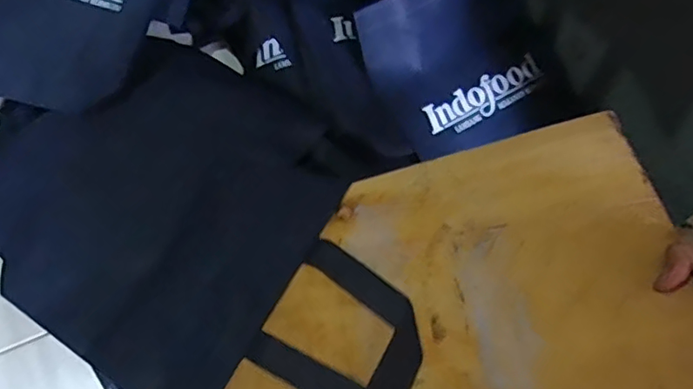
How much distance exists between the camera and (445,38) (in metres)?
0.79

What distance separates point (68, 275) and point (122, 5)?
44.1 cm

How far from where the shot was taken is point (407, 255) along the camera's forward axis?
0.50 m

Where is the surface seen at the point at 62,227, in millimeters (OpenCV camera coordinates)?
(-349, 40, 629)

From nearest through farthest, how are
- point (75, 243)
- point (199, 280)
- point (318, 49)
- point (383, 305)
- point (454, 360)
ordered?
point (454, 360) < point (383, 305) < point (199, 280) < point (75, 243) < point (318, 49)

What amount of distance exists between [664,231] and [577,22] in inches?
18.44

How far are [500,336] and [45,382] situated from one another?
53.8 cm

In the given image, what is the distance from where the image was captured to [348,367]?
44.6 cm

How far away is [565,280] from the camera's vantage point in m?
0.46

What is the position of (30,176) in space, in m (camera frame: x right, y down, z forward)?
(-0.431, -0.025, 0.698)

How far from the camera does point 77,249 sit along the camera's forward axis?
604 mm

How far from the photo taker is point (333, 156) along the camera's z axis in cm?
72.7

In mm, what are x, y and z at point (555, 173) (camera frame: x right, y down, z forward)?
(195, -19, 524)

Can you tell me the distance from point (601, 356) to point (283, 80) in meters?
0.56

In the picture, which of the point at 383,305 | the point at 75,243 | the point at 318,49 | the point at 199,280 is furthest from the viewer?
the point at 318,49

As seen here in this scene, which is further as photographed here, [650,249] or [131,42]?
[131,42]

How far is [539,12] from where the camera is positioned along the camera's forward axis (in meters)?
0.84

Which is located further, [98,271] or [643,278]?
[98,271]

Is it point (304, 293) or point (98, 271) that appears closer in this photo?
point (304, 293)

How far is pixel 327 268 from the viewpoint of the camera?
517 mm

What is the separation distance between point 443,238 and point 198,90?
500 mm

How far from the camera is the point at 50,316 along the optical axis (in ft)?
1.88

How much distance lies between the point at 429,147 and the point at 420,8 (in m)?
0.19
